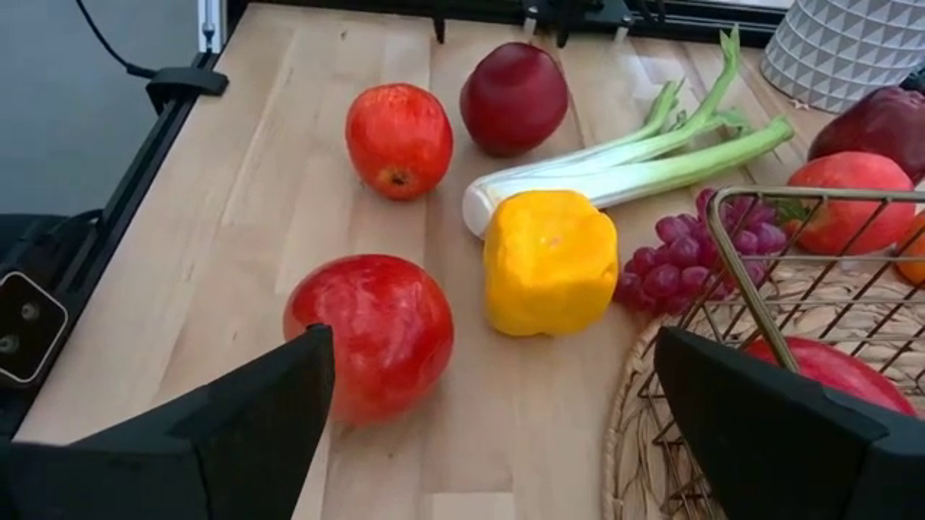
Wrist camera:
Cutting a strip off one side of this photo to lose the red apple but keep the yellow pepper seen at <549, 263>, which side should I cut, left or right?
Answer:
left
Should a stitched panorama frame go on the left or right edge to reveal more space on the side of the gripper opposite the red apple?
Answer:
right
